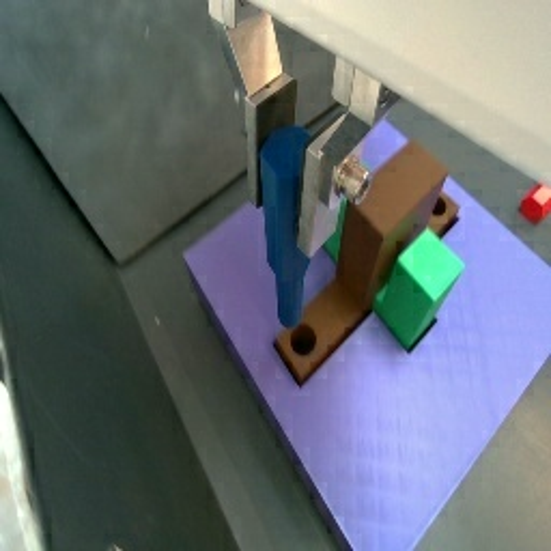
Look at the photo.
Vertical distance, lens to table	29.0 centimetres
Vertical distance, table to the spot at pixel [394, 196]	13.2 centimetres
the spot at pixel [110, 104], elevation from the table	8.8 centimetres
